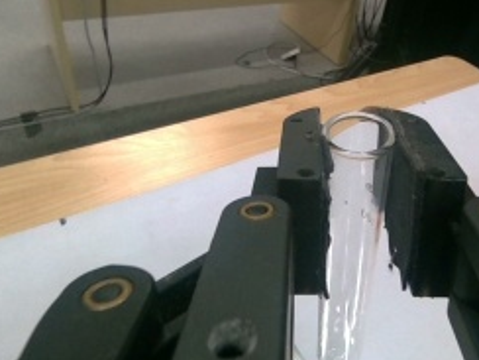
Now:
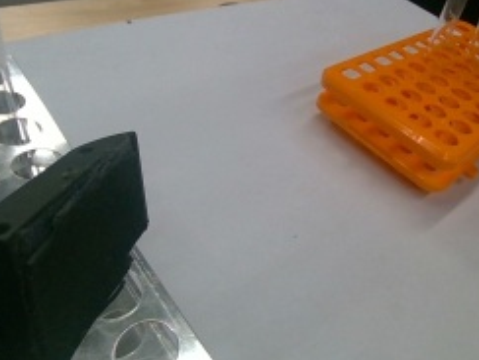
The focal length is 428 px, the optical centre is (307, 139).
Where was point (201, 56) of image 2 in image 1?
hidden
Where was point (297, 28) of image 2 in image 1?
[452, 144]
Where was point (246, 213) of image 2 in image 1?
out of view
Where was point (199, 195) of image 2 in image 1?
out of view
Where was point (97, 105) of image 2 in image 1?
hidden
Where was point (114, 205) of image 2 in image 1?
on the gripper
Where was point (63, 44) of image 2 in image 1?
[234, 180]
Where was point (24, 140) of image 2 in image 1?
out of view
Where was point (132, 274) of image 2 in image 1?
out of view
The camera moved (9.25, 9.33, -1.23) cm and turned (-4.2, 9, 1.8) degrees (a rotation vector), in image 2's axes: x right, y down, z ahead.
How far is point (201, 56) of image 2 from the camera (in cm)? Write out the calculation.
Match in image 1: hidden, so can't triangulate
Estimated depth ≈ 39.9 cm
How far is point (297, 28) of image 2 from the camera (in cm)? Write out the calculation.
Match in image 1: (452, 144)
Lens distortion: small
Corrected for the turn = (452, 144) rotated by (4.2, -9, -1.8) degrees = (380, 110)
Parallax in x = 380 − 297 = 83 px
Pixels from centre = 380 − 307 = 73 px
Depth = (focal length × move right − pixels from centre × move ahead) / parallax = (428 × 9.25 − 73 × (-1.23)) / 83 = (3959 − (-89.79)) / 83 = 4048.79 / 83 = 48.8 cm
